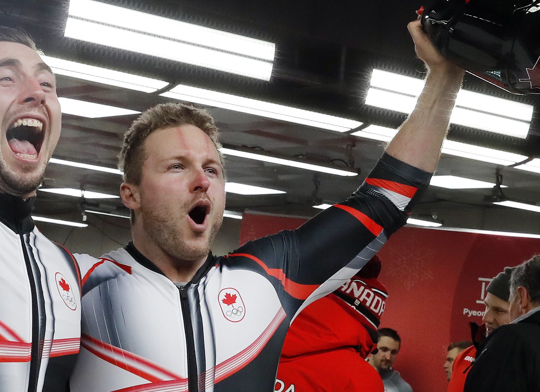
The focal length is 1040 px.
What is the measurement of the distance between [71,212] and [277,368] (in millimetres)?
15957

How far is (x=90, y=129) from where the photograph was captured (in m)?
10.2

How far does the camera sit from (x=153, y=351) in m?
2.15

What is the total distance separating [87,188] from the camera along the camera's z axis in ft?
49.0

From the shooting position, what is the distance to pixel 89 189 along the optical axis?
15.0m

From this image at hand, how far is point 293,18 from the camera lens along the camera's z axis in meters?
5.27

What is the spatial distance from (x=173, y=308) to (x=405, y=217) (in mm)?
637

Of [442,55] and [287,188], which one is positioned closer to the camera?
[442,55]

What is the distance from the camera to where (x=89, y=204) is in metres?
17.1

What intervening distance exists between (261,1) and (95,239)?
14.7 m

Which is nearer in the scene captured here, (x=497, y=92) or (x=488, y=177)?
(x=497, y=92)

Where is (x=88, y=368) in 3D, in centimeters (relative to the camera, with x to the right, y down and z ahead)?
(-37, 36, 213)

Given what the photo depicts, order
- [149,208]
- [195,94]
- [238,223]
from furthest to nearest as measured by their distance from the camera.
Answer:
1. [238,223]
2. [195,94]
3. [149,208]

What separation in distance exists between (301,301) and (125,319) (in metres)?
0.45

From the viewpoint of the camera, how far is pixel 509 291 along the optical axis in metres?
4.71

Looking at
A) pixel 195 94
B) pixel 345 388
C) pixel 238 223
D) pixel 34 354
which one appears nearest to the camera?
pixel 34 354

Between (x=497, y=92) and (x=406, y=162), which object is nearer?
(x=406, y=162)

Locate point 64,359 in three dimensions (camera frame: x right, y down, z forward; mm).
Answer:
(-399, 318, 2003)

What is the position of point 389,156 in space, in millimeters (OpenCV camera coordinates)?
(280, -95, 2507)

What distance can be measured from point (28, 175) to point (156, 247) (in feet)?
1.26

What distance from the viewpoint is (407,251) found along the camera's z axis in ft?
23.7

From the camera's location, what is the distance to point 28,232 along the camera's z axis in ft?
6.77

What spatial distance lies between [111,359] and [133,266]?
24 centimetres
